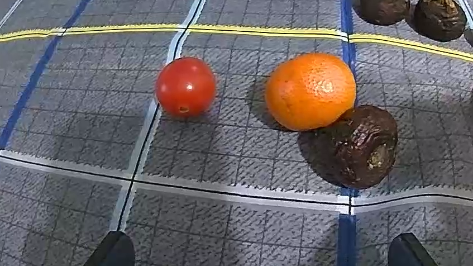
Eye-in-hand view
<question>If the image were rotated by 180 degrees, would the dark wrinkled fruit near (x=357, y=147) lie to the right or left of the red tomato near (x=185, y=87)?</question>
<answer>Left</answer>
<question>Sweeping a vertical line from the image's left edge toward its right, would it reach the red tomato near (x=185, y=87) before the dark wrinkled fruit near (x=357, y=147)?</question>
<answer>Yes</answer>
